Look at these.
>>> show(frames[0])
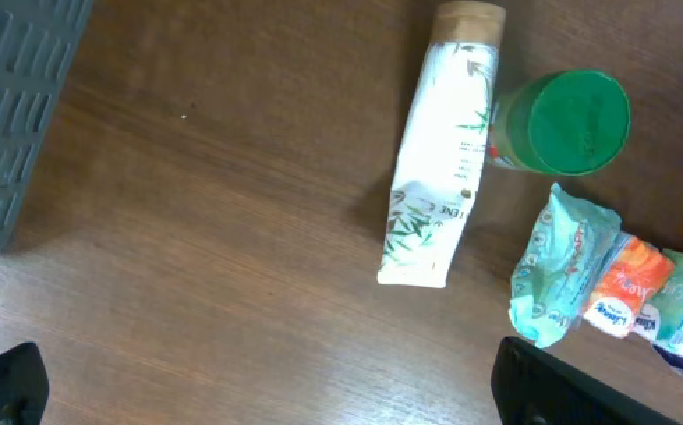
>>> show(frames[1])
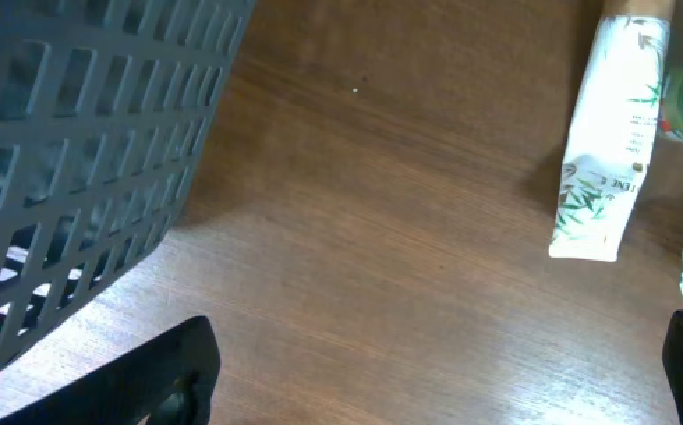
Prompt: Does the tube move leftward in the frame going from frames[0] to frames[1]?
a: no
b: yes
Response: a

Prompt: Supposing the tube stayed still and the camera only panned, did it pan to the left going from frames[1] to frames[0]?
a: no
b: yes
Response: a

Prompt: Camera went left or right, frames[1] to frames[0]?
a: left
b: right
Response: b

